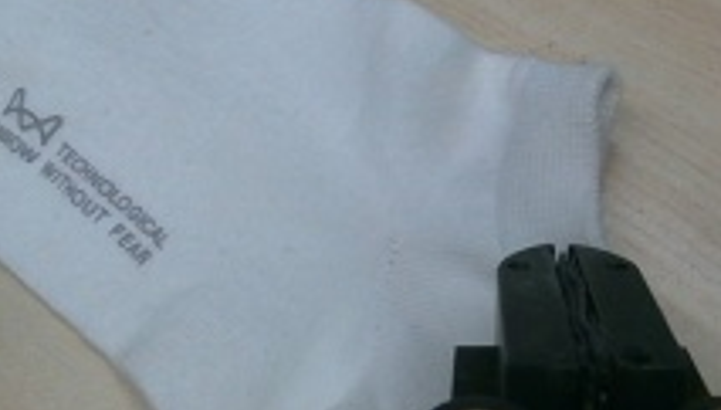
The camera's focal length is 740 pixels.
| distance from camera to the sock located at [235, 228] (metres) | 0.114 |
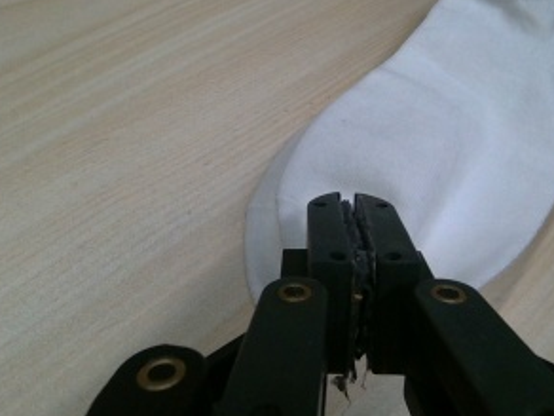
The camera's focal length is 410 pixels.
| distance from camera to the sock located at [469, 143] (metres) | 0.148 |
